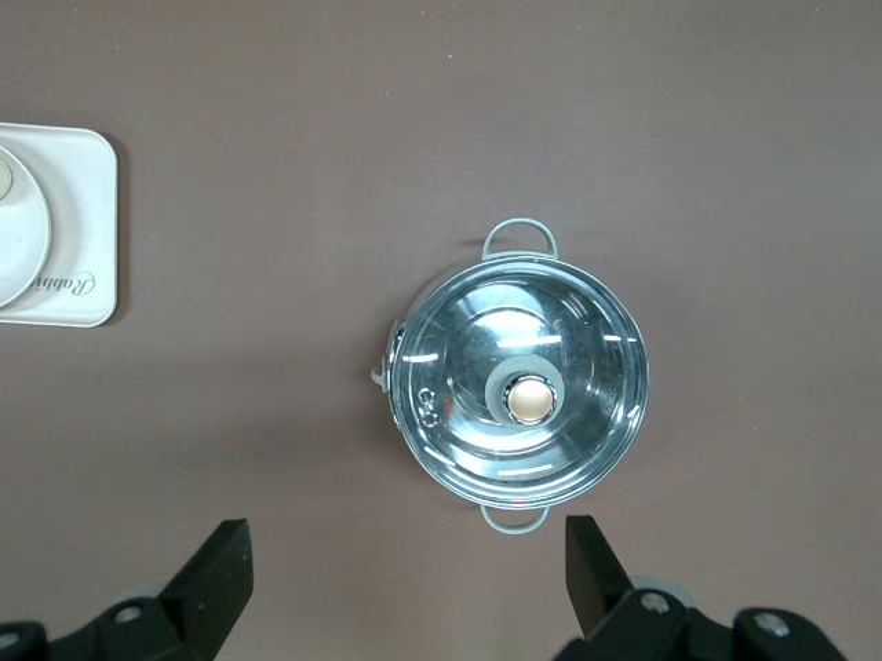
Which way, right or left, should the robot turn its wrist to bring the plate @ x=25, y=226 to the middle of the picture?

left

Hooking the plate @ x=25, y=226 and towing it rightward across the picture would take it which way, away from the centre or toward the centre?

toward the centre

